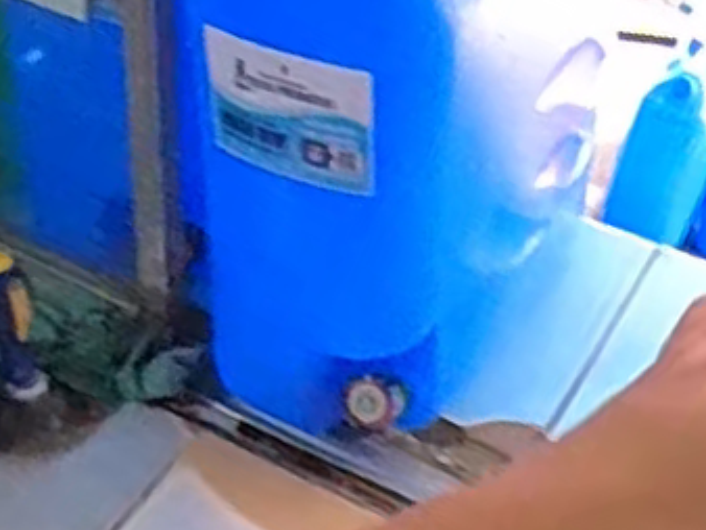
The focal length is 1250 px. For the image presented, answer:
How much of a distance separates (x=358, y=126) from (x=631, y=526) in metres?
0.37

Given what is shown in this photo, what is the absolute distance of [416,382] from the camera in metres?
0.83

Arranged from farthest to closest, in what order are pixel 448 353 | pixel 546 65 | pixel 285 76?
pixel 448 353, pixel 546 65, pixel 285 76

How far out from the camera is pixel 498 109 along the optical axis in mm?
722

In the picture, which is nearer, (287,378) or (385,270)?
(385,270)

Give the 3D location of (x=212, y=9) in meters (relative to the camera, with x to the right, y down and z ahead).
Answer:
(-0.080, -0.145, 0.701)

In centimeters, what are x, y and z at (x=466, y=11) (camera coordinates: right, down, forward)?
(6.0, -13.4, 65.9)

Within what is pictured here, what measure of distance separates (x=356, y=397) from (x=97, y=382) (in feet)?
0.63

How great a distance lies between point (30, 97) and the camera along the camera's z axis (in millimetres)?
915

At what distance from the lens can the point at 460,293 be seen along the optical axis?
0.79m

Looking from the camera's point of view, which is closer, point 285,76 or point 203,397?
point 285,76

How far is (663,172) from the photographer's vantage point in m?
2.58

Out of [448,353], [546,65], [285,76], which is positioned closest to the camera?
[285,76]

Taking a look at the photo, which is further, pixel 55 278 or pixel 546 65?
pixel 55 278

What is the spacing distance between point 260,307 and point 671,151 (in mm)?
1882

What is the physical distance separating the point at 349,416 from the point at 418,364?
64 millimetres

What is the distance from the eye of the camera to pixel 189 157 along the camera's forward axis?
2.651 feet

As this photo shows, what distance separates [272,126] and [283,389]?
23.7cm

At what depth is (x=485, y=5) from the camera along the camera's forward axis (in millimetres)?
677

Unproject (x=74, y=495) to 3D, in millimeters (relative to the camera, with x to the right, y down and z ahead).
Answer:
(-191, 158, 845)

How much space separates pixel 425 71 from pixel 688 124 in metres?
1.96

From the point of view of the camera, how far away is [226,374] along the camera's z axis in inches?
35.30

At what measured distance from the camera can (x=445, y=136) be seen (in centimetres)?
70.8
